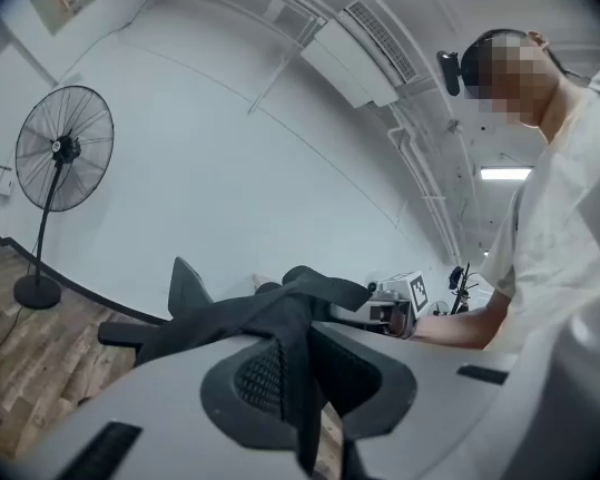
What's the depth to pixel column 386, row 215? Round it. 2.4m
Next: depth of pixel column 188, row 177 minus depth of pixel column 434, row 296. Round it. -3.0m
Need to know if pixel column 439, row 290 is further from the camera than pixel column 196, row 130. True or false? True
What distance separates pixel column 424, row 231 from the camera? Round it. 3.2m
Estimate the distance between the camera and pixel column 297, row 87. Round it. 1.4m
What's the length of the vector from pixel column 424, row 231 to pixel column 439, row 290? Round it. 2.5m
